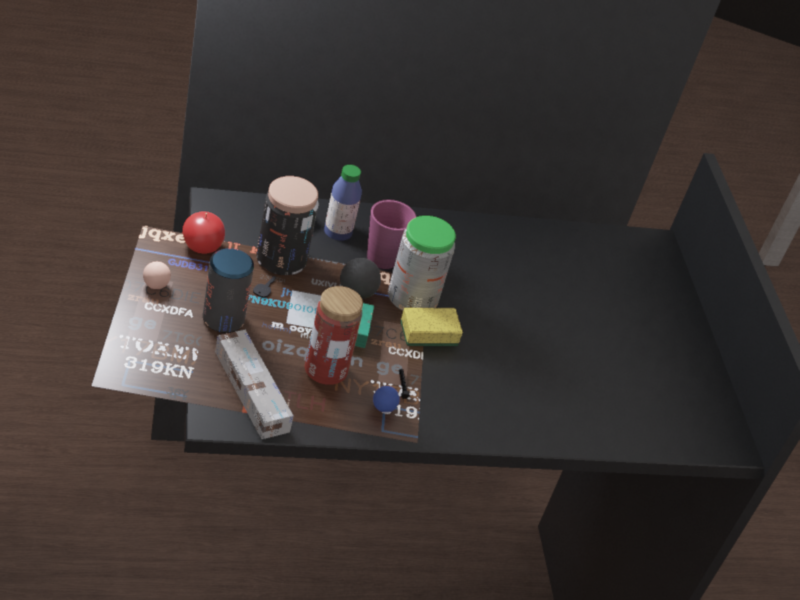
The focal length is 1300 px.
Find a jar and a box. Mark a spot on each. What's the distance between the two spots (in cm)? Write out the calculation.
Jar: pixel (334, 335), depth ≈ 189.1 cm
Box: pixel (254, 384), depth ≈ 188.9 cm
Difference across the image ≈ 13.6 cm
Depth difference = 189.1 - 188.9 = 0.2 cm
Straight-line distance = √(difference across the image² + depth difference²) = √(13.6² + 0.2²) = 13.6 cm
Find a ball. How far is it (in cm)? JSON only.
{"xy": [156, 275], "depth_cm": 201.5}
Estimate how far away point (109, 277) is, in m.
3.375
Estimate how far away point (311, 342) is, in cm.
193.2
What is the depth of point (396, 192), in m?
2.579
